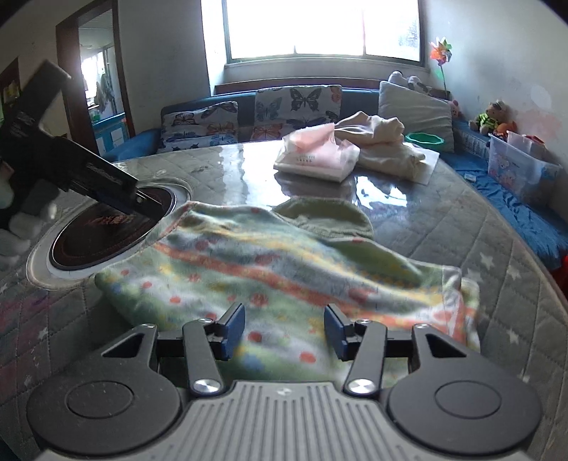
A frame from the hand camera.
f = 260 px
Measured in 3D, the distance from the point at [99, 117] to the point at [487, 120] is 4.60 metres.
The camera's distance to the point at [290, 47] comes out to 2.13 metres.
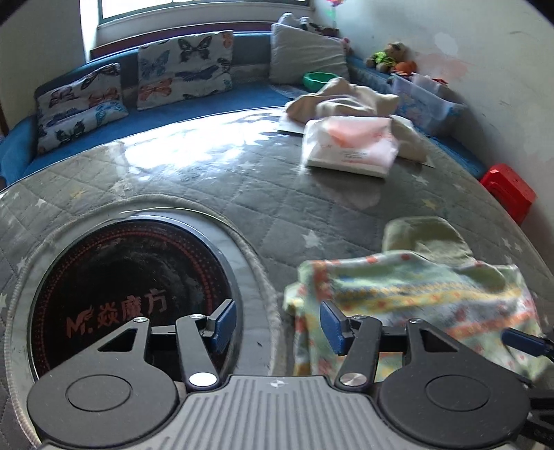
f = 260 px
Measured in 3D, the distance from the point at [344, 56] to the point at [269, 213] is 1.94 metres.
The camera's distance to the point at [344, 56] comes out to 1.53 metres.
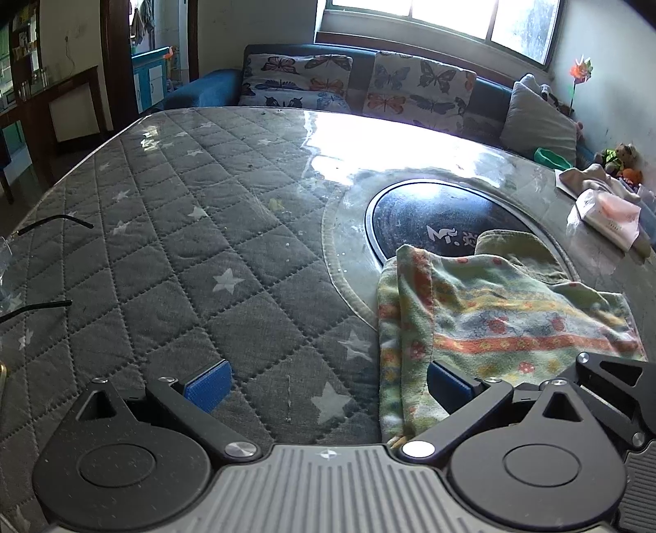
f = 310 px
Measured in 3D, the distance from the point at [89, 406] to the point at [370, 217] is 0.28 metres.
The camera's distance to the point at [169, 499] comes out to 0.04 metres.
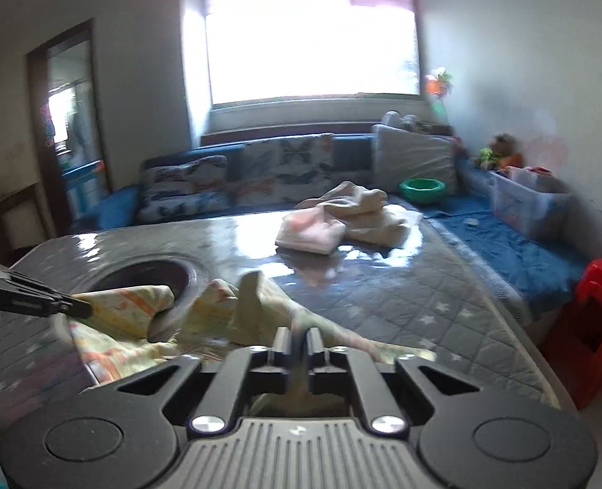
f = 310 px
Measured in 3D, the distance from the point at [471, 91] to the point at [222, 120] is 2.13 metres.
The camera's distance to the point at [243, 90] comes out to 2.65 metres.
